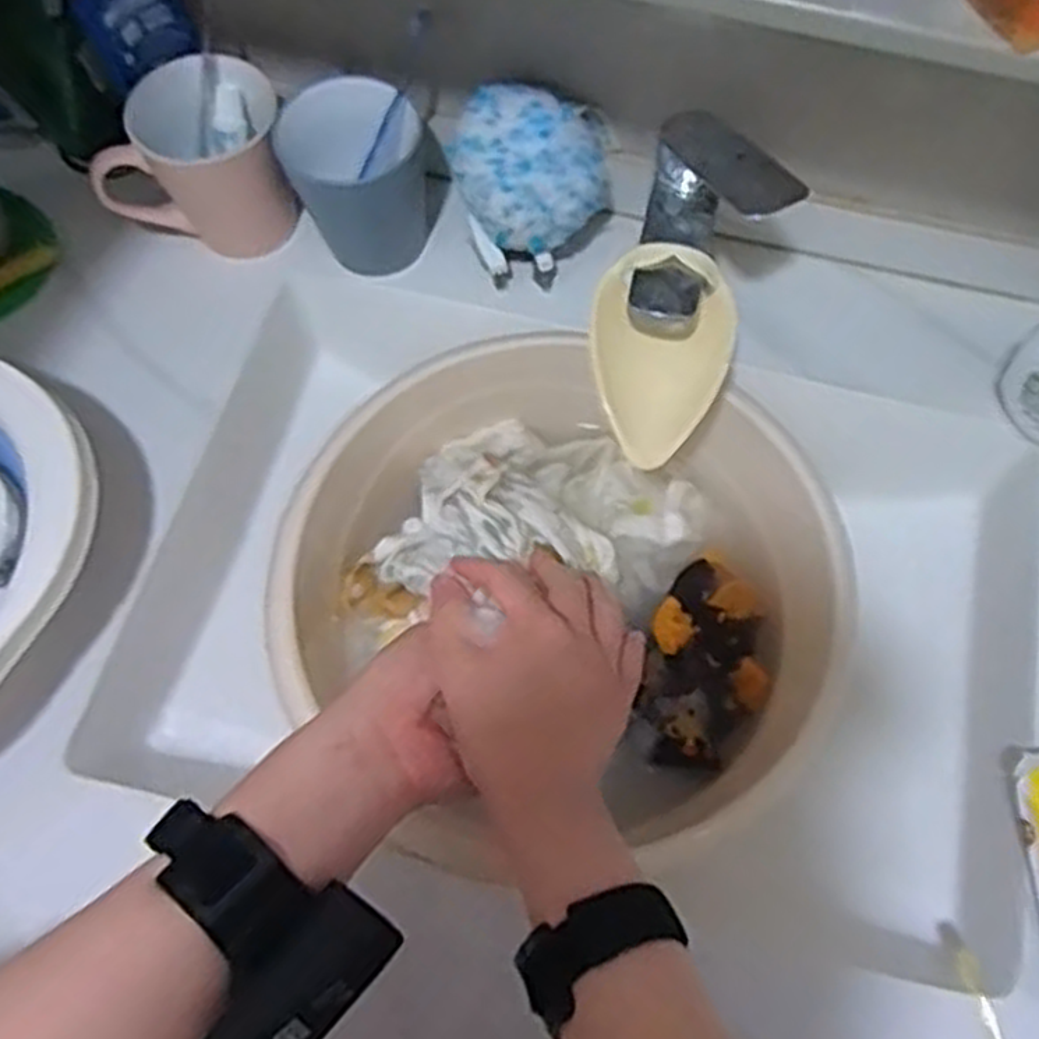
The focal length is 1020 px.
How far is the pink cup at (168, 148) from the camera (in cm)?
68.2
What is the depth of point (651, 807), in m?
0.602
